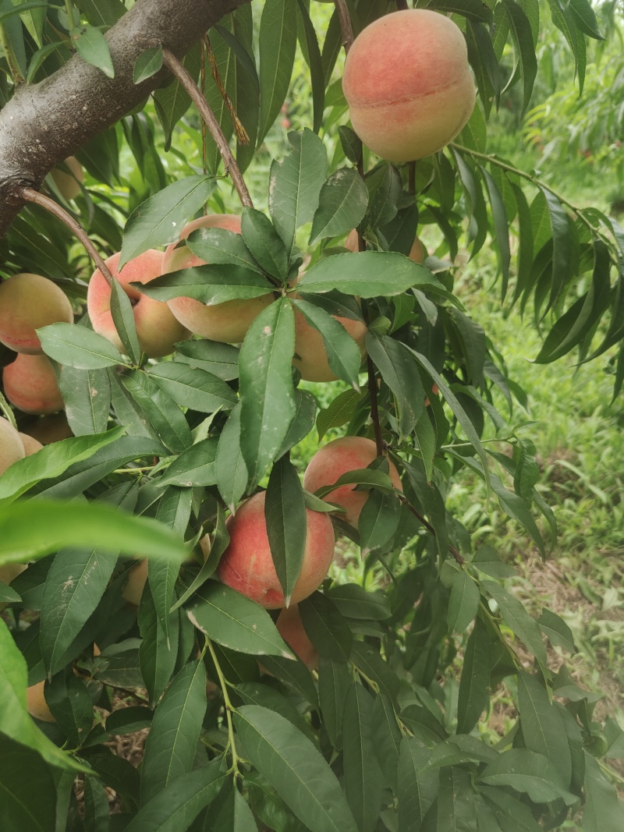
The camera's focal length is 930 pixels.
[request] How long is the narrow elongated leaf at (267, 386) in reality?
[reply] About 10.5 cm, I think.
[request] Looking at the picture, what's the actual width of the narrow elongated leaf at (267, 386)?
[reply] Probably around 3.1 cm.
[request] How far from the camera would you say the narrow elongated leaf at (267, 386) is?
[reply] 54.2 cm or so.
